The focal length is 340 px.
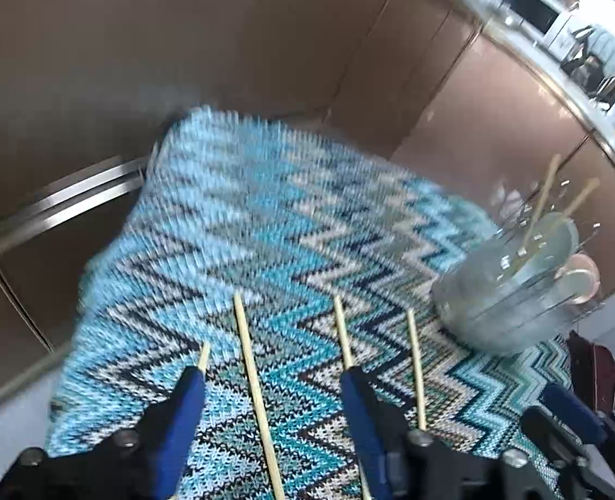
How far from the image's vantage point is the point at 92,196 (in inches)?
11.96

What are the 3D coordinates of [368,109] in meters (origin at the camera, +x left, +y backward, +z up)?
(-0.142, -0.705, 0.319)

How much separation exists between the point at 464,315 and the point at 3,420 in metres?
0.771

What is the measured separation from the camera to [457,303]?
11.22 inches

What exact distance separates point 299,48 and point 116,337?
1.302 feet

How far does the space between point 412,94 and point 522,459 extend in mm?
934

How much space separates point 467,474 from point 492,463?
1.0cm

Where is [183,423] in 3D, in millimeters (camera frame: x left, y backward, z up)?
(35, -82, -49)

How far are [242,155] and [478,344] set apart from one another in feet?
0.999

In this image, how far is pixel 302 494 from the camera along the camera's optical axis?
0.167m

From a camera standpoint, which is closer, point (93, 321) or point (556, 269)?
point (93, 321)

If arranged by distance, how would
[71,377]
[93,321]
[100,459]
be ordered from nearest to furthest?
[100,459] < [71,377] < [93,321]

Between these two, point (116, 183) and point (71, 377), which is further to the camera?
point (116, 183)

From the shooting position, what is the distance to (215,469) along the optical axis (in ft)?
0.519

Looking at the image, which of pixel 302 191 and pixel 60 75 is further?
pixel 302 191

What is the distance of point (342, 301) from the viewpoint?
10.55 inches

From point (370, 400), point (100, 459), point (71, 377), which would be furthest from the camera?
point (71, 377)

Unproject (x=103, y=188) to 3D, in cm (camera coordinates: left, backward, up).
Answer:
(21.8, -31.1, 7.3)

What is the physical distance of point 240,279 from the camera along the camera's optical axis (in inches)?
9.57

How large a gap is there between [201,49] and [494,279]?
13.47 inches

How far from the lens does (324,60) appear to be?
0.445 metres

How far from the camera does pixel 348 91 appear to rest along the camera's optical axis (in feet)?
1.893

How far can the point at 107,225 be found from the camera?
351 mm
